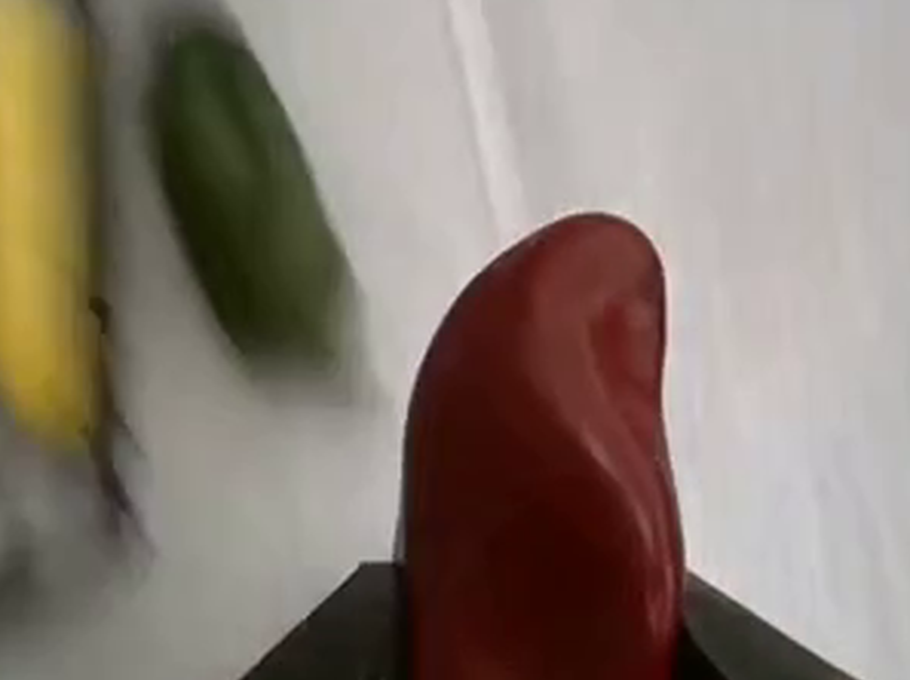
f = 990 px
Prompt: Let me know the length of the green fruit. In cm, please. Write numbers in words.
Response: Nine centimetres

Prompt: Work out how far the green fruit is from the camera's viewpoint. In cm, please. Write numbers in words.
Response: Twenty-six centimetres

